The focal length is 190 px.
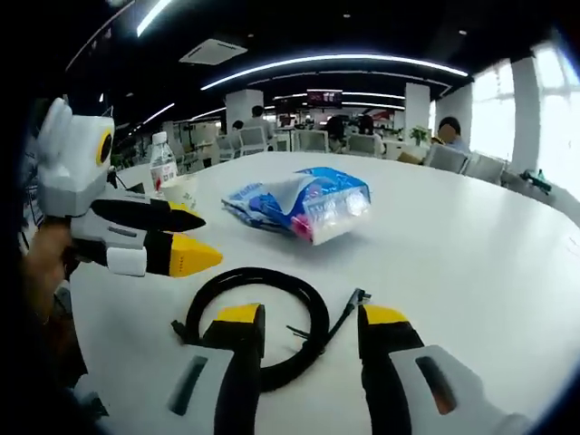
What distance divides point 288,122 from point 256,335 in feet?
16.223

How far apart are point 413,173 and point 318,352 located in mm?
777

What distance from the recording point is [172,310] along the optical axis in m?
0.150

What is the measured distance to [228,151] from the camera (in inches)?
148.75

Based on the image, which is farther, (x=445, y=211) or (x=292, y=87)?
(x=292, y=87)

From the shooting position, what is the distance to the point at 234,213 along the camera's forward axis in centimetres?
35.5

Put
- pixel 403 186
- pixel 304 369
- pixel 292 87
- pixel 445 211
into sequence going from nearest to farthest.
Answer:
pixel 304 369 < pixel 445 211 < pixel 403 186 < pixel 292 87

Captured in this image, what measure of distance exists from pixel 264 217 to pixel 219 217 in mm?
104

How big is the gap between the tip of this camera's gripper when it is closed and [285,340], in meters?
0.055

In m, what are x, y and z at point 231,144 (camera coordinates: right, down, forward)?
(-1.624, -1.644, 3.682)

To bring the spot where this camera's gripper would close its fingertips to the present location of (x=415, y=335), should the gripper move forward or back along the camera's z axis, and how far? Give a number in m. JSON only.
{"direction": "back", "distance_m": 0.062}

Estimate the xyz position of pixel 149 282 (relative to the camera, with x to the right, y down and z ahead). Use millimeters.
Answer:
(-208, 81, 179)

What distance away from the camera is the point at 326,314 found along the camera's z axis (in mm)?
154

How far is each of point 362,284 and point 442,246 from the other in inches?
6.38

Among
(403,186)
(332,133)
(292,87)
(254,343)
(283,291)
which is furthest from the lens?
(292,87)

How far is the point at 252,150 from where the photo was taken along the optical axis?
11.417 ft

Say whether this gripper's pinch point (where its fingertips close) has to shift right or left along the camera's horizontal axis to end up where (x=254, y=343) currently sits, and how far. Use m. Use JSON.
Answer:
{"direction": "left", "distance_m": 0.034}

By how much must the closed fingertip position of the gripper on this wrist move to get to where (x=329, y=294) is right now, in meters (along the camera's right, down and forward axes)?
(0.012, 0.020, 0.058)

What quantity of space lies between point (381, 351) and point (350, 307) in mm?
106

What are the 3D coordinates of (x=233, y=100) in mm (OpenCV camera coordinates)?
(-2226, -3652, 4660)

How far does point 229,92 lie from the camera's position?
4568 millimetres

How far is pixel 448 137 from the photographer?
1.352 m

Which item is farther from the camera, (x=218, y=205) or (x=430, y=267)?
(x=218, y=205)

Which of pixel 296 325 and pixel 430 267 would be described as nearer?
pixel 296 325

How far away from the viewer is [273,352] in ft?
0.415

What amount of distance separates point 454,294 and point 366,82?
6.087 m

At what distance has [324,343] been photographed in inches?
5.14
